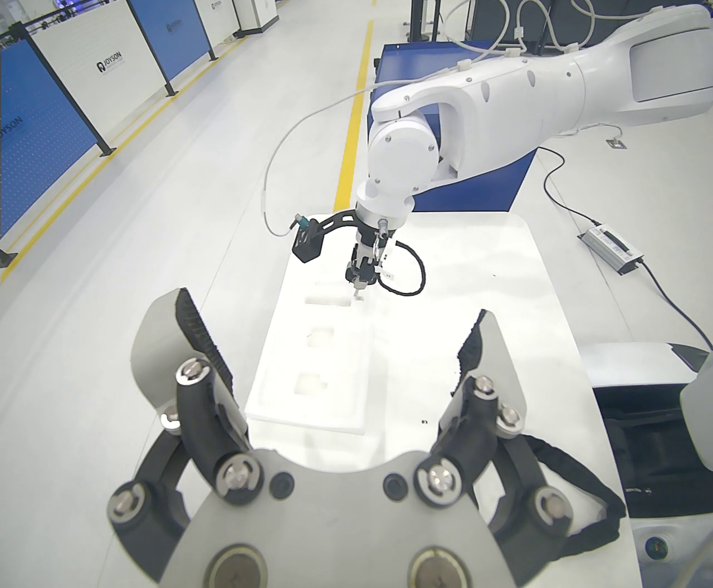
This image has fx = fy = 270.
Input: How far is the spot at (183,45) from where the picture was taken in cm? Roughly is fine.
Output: 337cm
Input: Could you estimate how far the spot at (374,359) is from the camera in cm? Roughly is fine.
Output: 51cm
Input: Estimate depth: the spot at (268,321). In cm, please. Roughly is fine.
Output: 129cm
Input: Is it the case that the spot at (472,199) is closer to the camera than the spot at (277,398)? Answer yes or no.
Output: no
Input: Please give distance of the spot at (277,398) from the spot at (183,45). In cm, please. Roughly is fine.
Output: 512cm
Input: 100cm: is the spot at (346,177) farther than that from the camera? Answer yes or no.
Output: yes
